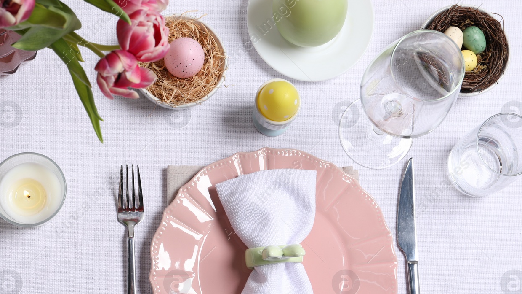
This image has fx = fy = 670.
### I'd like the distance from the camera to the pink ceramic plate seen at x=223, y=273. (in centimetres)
72.4cm

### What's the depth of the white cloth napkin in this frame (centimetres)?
69.0cm

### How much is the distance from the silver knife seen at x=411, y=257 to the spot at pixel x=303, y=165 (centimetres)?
15.9cm

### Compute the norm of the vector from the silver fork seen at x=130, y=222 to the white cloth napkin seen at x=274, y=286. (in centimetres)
17.0cm

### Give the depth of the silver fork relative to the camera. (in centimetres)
72.0cm

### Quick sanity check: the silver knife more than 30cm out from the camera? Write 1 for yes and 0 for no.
1

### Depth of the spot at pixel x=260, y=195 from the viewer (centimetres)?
71.0cm

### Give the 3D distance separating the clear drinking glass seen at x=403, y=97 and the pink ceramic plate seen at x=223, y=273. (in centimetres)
26.5cm

